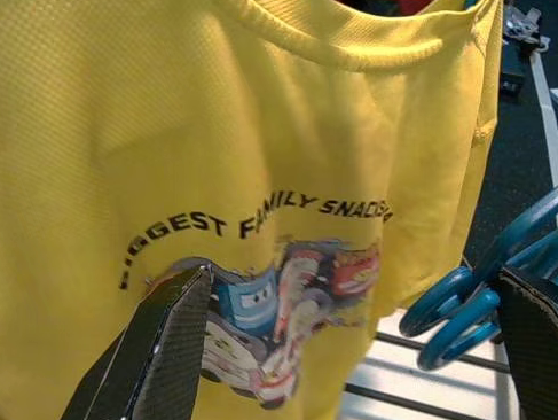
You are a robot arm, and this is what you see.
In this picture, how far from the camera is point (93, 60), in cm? 17.1cm.
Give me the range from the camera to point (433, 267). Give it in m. 0.423m.
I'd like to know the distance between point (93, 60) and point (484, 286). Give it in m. 0.150m.
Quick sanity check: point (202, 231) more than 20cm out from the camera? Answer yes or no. Yes.
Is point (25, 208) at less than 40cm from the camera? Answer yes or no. Yes.
